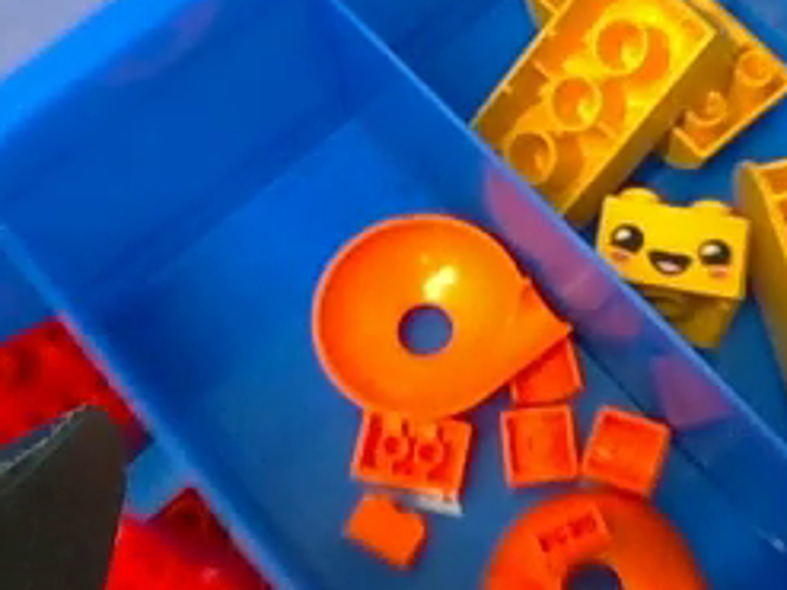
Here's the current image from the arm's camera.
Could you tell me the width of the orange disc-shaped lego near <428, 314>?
approximately 4.8 centimetres

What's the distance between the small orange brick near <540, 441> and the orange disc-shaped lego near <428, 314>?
approximately 4.0 centimetres

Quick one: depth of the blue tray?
approximately 27.6 centimetres

